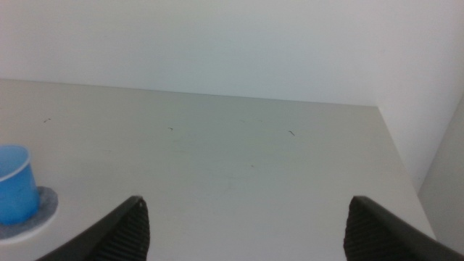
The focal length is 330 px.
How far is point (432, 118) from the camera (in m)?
0.634
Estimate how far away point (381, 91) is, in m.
0.622
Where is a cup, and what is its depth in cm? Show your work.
Position in the image: (19, 199)
Edges: (19, 145), (19, 222)
Span in the image = 222 − 145 = 77 px
Physical span ≈ 9.1 cm
Depth = focal length × physical span / span in the image = 330 × 9.1 / 77 = 39.0 cm
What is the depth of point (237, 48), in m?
0.619
